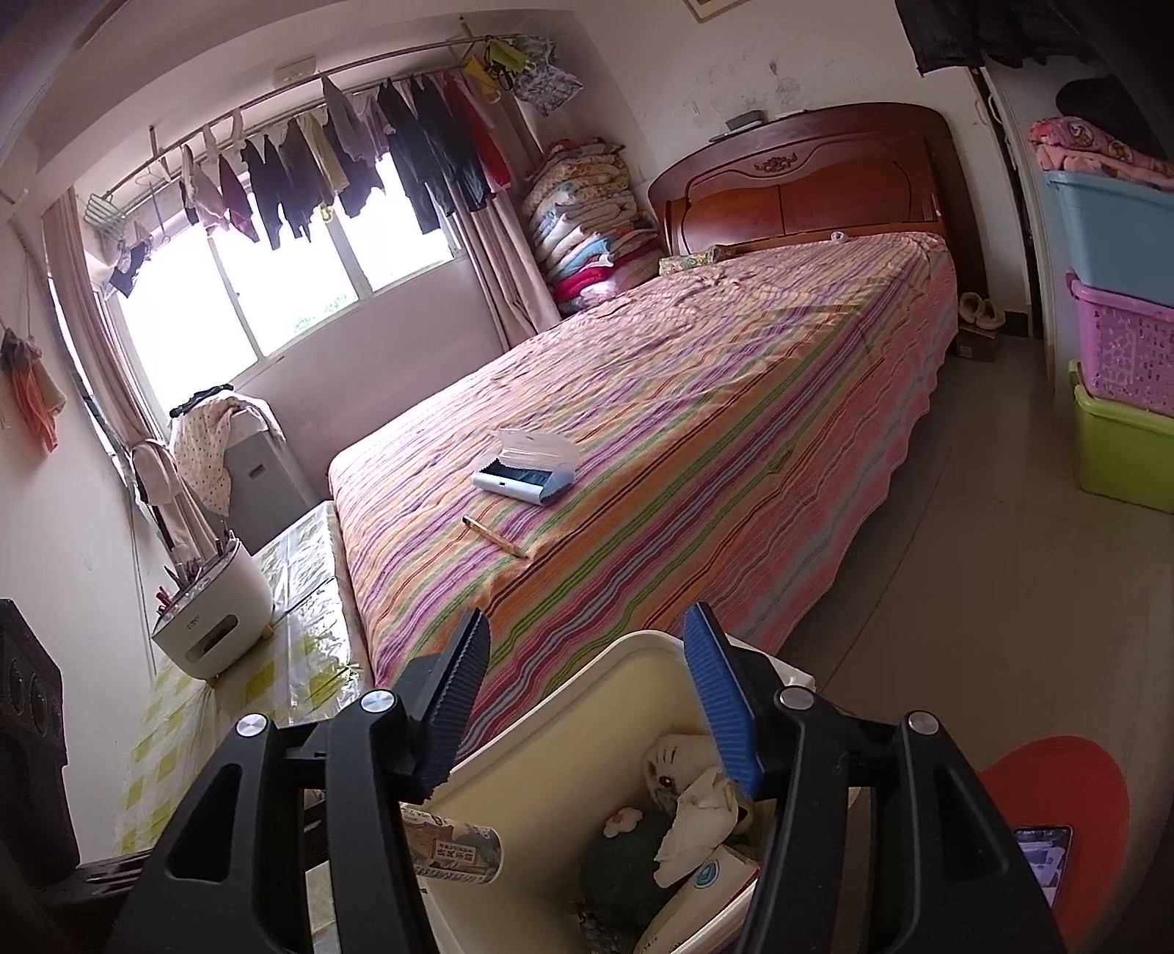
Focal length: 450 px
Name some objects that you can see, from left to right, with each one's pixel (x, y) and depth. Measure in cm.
- hanging clothes: [265, 187]; 143.3 cm
- hanging clothes: [298, 208]; 160.3 cm
- hanging clothes: [362, 178]; 164.0 cm
- hanging clothes: [413, 155]; 180.5 cm
- hanging clothes: [450, 140]; 184.7 cm
- cream plastic bin: [549, 783]; 25.3 cm
- folded blanket stack: [592, 244]; 227.6 cm

